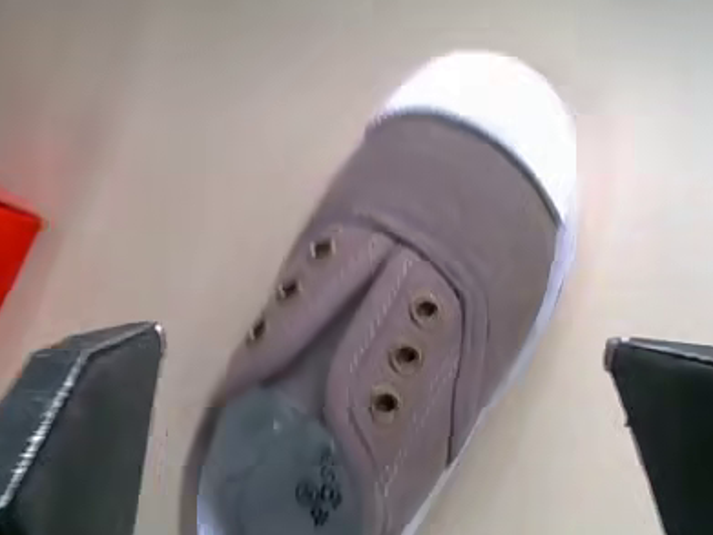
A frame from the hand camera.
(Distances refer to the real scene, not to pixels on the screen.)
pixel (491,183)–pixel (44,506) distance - 14.3 cm
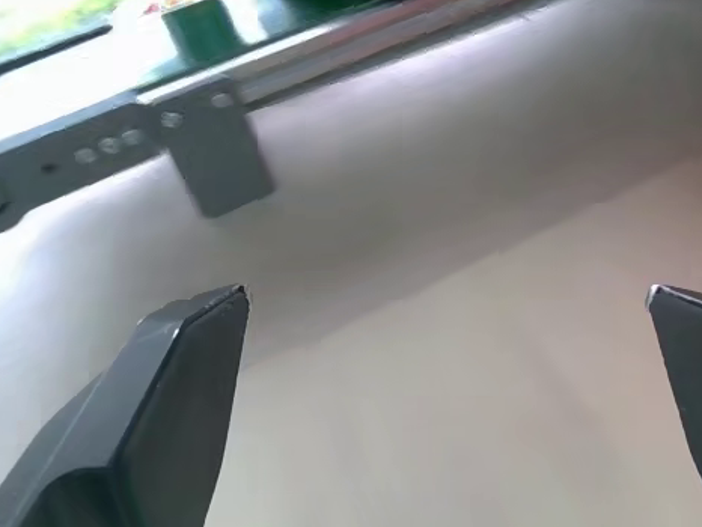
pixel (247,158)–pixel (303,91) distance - 4.2 cm
